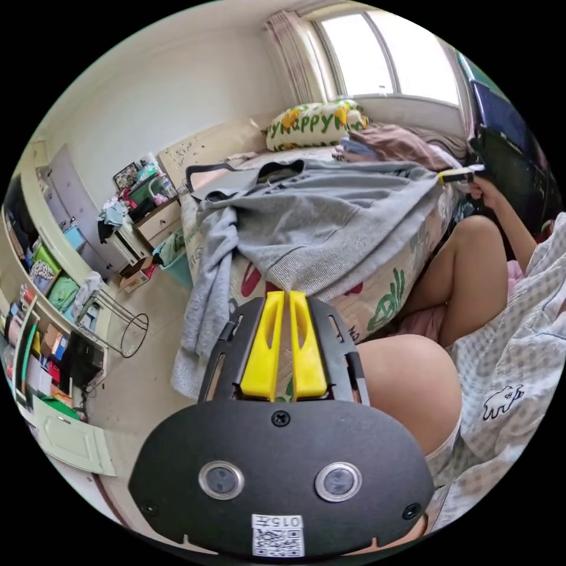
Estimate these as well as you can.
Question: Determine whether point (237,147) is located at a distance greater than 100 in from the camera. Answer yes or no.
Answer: no

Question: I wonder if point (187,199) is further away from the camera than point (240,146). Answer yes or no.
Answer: no

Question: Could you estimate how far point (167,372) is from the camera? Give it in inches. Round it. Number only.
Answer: 28

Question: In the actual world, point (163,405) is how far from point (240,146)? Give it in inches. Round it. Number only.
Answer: 104

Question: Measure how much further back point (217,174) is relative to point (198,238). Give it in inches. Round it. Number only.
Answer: 34

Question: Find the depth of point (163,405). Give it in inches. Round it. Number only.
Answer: 23

